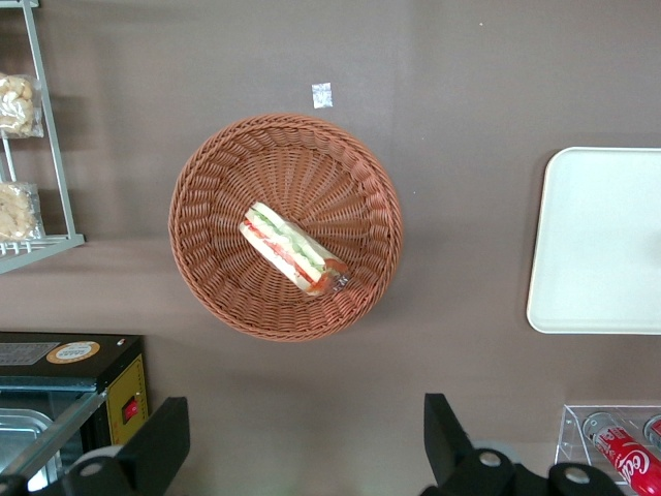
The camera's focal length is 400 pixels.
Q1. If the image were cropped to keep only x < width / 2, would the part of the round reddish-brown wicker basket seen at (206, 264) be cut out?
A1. No

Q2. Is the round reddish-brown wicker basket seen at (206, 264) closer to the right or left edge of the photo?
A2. Left

